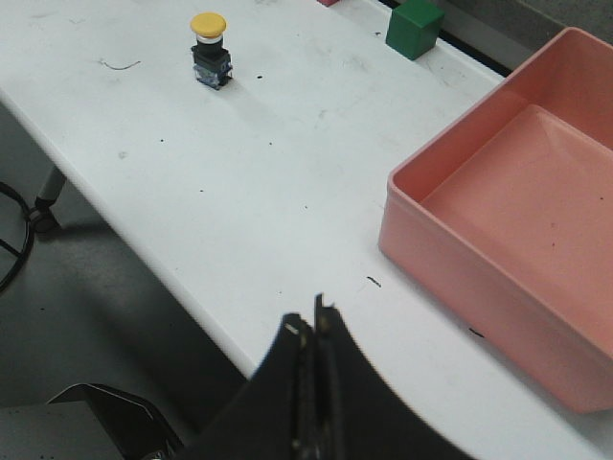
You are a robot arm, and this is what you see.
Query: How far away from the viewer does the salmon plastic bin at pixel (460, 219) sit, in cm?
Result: 48.1 cm.
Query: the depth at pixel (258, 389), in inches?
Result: 3.1 in.
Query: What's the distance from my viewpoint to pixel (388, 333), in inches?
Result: 16.4 in.
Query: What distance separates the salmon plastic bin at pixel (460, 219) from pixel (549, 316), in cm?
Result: 16.5 cm.
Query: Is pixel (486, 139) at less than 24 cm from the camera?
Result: No.
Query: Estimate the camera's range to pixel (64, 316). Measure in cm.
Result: 115.3 cm.
